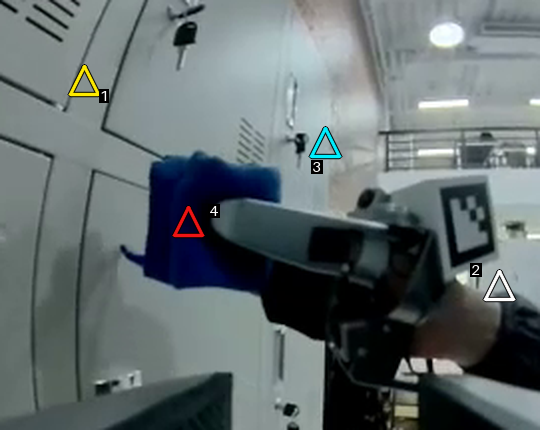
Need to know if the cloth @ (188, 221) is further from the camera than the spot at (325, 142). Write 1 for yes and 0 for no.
0
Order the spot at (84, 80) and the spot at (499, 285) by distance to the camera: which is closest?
The spot at (84, 80).
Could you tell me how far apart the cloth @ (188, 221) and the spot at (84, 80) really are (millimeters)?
136 mm.
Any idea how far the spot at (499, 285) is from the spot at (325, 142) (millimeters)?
3458 mm.
